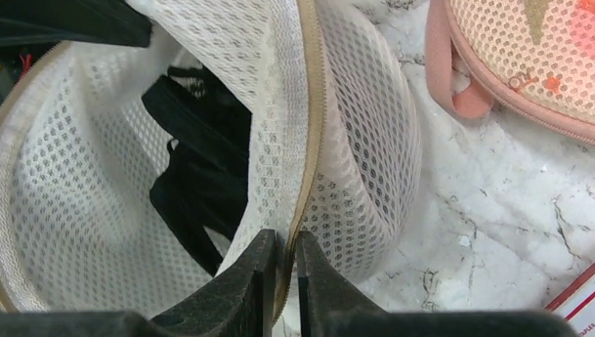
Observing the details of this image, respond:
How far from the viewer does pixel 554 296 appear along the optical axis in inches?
7.78

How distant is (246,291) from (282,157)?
54mm

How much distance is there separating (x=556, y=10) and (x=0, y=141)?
224 mm

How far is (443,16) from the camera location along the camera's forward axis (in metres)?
0.211

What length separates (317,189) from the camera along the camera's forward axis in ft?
0.478

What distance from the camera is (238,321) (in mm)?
71

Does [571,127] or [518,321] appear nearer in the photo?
[518,321]

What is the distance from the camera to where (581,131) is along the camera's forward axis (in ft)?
0.512

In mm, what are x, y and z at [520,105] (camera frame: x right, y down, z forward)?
(89, -25, 167)

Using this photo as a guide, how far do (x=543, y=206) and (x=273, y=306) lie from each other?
0.148m

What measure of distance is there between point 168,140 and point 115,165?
33 mm

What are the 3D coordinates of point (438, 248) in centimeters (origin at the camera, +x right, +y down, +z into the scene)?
(7.5, 4.3, 22.4)

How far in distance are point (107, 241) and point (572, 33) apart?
8.57 inches

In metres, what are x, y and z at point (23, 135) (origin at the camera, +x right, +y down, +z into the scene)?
(-0.111, -0.013, 0.172)

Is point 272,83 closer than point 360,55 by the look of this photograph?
Yes

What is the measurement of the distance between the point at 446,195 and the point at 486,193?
0.063 feet

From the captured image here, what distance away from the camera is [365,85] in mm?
170

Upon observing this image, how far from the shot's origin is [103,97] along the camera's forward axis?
0.182 m

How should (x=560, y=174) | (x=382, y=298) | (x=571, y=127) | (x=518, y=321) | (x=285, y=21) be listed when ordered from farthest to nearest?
(x=382, y=298) > (x=560, y=174) > (x=571, y=127) > (x=285, y=21) > (x=518, y=321)

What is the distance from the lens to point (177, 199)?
0.226m

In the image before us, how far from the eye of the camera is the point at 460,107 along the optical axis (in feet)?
0.691

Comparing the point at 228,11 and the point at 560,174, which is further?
the point at 560,174

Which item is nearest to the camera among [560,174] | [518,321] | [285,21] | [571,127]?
[518,321]
